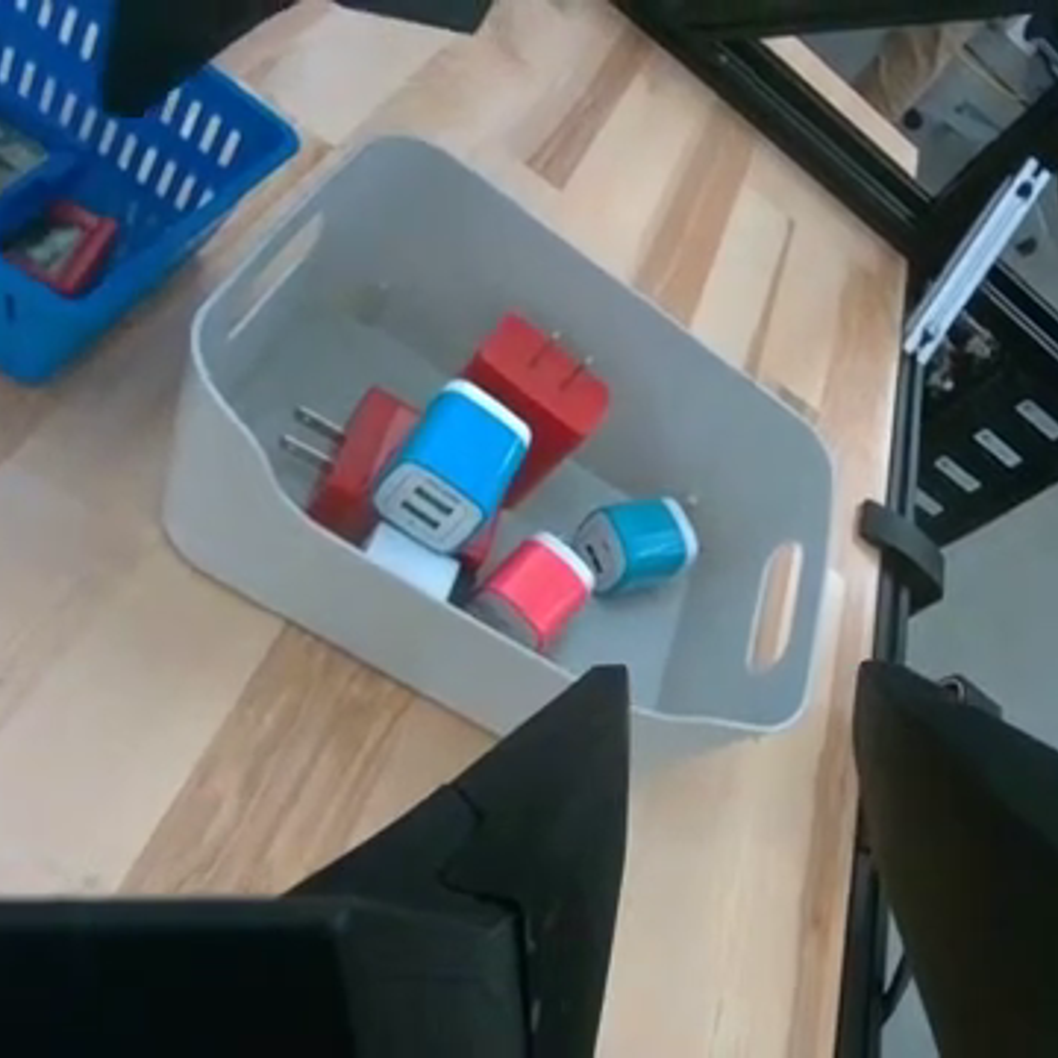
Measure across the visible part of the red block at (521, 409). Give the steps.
True size ≈ 4.5 cm
Edges: (473, 361), (569, 457)
Size in pixels = √((569 − 473)² + (457 − 361)²) = 136 px
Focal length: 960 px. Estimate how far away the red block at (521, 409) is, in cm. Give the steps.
Distance from the camera = focal length × true size ÷ size in pixels = 960 × 4.5 ÷ 136 = 31.8 cm
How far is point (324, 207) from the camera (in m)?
0.29
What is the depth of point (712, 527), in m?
0.38
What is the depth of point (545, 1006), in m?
0.06
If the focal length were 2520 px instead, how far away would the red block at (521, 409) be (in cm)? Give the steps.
Distance from the camera = focal length × true size ÷ size in pixels = 2520 × 4.5 ÷ 136 = 83.4 cm
